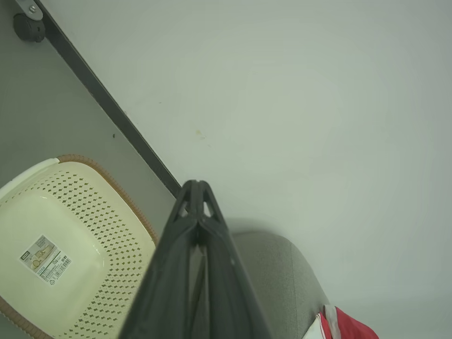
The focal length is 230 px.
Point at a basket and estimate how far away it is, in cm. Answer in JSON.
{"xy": [55, 246], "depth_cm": 44.3}
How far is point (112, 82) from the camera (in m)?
0.584
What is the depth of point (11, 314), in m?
0.248
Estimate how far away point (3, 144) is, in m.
0.413
